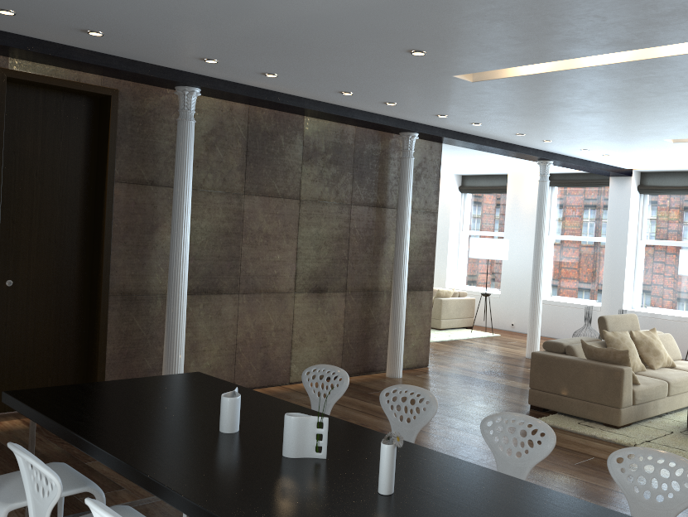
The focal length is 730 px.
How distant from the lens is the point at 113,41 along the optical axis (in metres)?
5.51

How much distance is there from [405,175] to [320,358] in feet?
7.68

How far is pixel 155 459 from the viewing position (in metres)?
2.98

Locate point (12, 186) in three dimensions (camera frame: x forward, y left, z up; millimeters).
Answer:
(6164, 2741, 600)

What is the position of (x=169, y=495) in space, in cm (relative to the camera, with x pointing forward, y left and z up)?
(267, 63, -85)

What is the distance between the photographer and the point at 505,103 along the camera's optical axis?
6.95 meters

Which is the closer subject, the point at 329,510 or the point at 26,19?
the point at 329,510

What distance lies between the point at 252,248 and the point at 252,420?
13.2ft

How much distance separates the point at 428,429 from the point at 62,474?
3.59 meters

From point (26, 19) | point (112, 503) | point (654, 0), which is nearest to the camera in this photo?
point (654, 0)

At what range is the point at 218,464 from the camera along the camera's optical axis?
296 cm

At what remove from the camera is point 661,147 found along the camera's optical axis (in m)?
9.15

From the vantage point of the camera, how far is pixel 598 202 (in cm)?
1291

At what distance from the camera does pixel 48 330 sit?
6.44 m

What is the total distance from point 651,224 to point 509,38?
28.1 feet

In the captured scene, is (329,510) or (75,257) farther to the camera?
(75,257)

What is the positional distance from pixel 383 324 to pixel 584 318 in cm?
448

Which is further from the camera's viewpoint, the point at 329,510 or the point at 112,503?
the point at 112,503

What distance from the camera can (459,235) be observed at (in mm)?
15150

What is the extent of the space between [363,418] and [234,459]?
3770mm

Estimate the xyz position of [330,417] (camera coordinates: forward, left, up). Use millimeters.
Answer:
(3781, 67, -819)

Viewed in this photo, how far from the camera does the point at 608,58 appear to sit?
519 centimetres

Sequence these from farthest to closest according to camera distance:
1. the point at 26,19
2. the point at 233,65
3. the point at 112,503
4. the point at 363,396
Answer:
the point at 363,396, the point at 233,65, the point at 26,19, the point at 112,503
